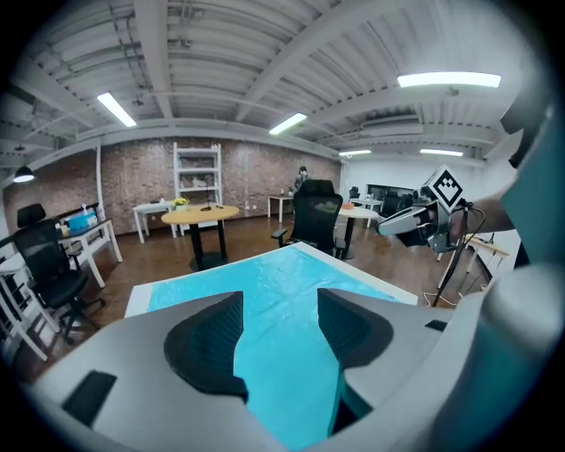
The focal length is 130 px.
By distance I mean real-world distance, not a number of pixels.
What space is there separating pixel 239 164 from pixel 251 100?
6.128 feet

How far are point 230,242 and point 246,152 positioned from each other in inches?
107.42

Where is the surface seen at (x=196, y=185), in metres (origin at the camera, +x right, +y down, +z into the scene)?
(-1.964, -0.916, 2.682)

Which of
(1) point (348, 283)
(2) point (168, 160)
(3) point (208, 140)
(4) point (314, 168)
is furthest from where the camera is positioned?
(4) point (314, 168)

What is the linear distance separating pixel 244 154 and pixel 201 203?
1855mm

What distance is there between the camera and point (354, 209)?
2001 mm

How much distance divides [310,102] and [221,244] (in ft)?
11.17

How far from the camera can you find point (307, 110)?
8.700 feet

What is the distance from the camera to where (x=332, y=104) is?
228.8 cm

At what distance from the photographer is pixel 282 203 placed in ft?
15.53

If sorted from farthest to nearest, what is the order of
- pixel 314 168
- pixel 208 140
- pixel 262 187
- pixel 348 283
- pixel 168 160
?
pixel 314 168
pixel 262 187
pixel 208 140
pixel 168 160
pixel 348 283

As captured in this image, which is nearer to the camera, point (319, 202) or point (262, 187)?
point (319, 202)

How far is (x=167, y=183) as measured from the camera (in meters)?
2.60

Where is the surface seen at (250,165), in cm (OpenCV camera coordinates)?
(-94.1, -181.8, 374.8)

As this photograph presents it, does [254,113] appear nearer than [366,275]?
No

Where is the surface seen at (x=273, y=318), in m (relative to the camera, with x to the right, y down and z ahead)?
(-0.023, 0.241, 0.309)

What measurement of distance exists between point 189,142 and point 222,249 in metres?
2.96

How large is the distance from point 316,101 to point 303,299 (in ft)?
11.59

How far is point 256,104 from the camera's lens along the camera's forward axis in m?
1.91

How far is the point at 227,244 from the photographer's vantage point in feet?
7.86

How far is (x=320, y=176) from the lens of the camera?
18.402 feet

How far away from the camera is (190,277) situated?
1.373 feet
